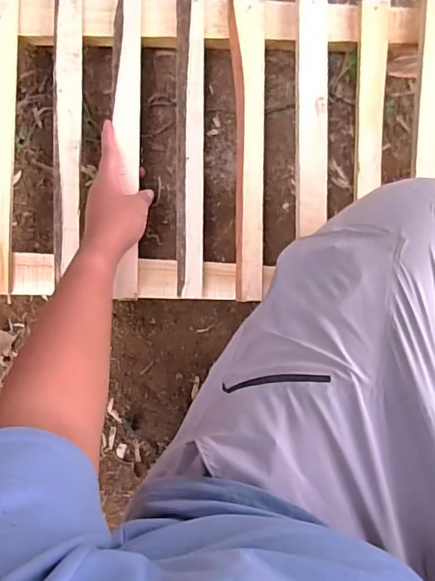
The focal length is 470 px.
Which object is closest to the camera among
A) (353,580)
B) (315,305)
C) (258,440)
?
(353,580)

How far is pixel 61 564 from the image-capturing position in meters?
0.210

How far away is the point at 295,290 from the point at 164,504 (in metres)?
0.243

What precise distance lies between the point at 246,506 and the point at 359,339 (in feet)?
0.600

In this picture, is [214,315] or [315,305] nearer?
[315,305]

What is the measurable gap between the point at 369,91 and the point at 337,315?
36.4 centimetres

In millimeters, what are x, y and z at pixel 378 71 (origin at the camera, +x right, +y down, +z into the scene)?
(211, -283, 668)

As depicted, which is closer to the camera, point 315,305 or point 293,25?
point 315,305

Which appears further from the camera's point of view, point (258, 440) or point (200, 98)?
point (200, 98)

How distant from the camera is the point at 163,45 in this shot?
0.667m

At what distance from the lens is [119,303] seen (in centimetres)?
68.0

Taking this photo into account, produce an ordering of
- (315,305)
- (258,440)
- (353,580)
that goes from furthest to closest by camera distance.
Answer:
(315,305), (258,440), (353,580)

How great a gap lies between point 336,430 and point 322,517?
78 millimetres

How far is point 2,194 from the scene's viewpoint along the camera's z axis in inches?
24.46

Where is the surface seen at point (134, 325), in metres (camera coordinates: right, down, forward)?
(-0.121, 0.054, 0.679)

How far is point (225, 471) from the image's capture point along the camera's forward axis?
417 millimetres

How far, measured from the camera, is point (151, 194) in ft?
2.096

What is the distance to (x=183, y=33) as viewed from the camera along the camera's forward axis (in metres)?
0.652

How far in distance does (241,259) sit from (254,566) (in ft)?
1.392

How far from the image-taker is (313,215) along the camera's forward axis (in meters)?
0.649

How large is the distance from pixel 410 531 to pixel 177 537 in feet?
0.702

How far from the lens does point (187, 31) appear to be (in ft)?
2.134

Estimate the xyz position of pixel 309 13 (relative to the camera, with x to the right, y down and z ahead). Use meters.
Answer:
(0.116, -0.351, 0.656)
